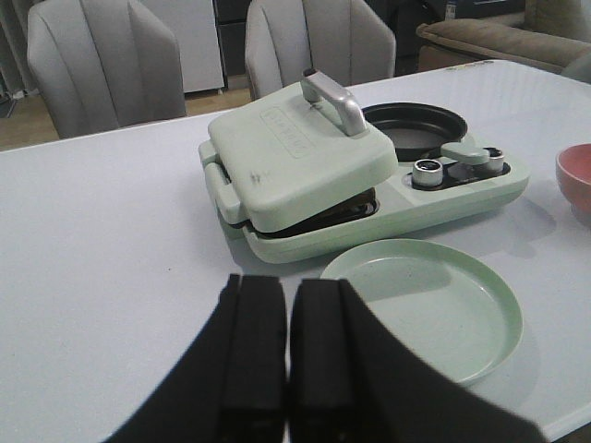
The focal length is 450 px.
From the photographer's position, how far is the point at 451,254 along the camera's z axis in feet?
1.559

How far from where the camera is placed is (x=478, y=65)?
1102mm

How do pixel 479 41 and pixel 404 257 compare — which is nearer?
pixel 404 257

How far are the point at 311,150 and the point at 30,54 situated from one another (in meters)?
1.313

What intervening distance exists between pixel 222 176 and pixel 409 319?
0.858 feet

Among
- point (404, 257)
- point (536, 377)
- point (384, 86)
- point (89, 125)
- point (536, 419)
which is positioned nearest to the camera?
point (536, 419)

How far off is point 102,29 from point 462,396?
1775 millimetres

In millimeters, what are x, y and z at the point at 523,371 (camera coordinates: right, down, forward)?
(186, 140, 374)

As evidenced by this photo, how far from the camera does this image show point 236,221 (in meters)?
0.466

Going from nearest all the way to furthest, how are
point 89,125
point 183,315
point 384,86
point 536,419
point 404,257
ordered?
point 536,419 < point 183,315 < point 404,257 < point 384,86 < point 89,125

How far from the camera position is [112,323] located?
0.445 meters

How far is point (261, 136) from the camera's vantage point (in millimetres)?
535

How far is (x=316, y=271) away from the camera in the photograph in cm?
48.9

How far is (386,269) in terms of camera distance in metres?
0.479

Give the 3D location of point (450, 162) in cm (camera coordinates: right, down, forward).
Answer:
(19.0, -4.7, 56.2)

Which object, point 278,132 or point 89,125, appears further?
point 89,125

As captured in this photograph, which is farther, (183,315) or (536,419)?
(183,315)

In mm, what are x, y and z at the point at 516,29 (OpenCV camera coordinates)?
(785, -609, 1627)

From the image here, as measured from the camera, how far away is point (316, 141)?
488mm

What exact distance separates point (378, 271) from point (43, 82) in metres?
1.370

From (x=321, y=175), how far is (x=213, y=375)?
370 millimetres

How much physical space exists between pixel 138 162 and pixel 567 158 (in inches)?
24.62

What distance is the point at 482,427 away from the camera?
61mm
